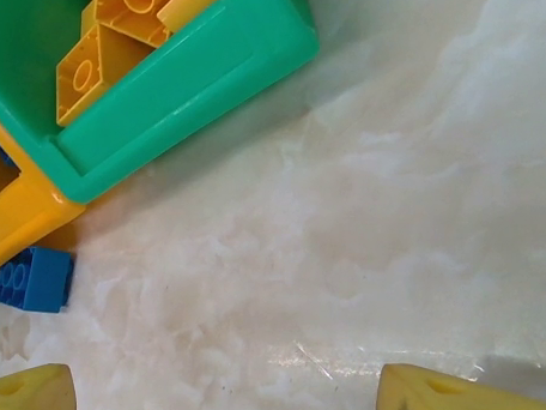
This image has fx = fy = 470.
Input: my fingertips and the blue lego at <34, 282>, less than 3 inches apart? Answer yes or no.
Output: No.
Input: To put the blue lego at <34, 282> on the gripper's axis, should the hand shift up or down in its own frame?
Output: Down.
